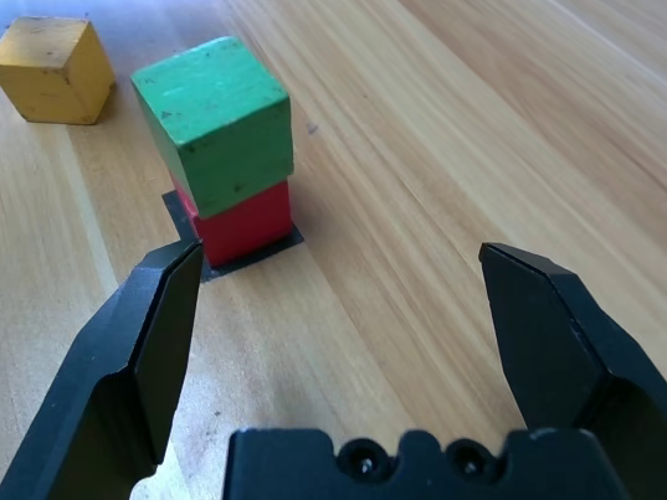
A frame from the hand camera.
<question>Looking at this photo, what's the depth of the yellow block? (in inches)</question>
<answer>8.6 inches</answer>
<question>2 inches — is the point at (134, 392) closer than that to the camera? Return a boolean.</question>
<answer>False</answer>
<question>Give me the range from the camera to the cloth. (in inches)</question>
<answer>Cloth not visible</answer>
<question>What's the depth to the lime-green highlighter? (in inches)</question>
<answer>Not in this picture</answer>
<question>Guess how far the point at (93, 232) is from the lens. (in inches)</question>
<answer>8.6 inches</answer>
